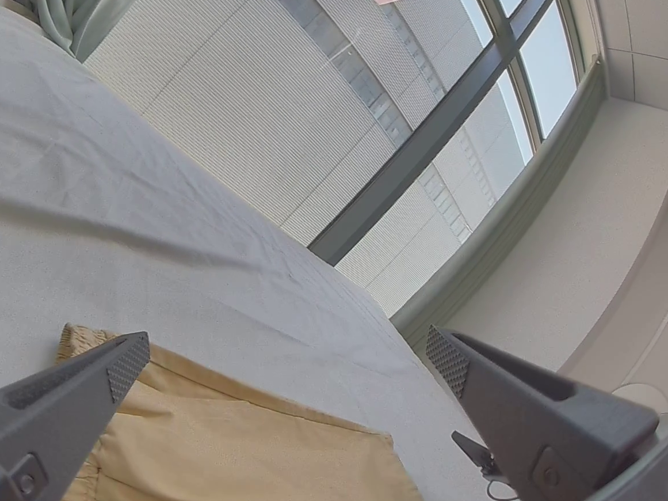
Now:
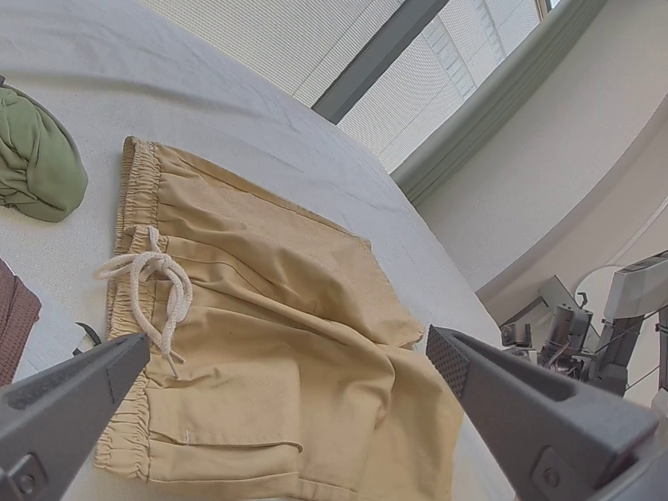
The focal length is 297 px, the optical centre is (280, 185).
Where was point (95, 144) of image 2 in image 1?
[20, 325]
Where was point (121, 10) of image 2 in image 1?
[117, 123]
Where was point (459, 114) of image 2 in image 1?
[460, 254]
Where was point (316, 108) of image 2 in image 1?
[312, 249]
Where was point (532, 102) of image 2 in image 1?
[530, 234]
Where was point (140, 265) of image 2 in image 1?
out of view
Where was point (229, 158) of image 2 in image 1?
[218, 342]
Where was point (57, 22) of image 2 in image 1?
[30, 124]
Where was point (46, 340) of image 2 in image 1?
out of view
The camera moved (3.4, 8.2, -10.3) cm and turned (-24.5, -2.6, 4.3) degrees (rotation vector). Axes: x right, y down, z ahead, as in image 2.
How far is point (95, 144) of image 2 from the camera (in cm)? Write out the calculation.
Same point in image 1: (20, 325)
Lens distortion: too large to triangulate
Depth ≈ 29.6 cm
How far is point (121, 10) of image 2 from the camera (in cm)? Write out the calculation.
Same point in image 1: (117, 123)
Lens distortion: too large to triangulate
Depth ≈ 66.5 cm
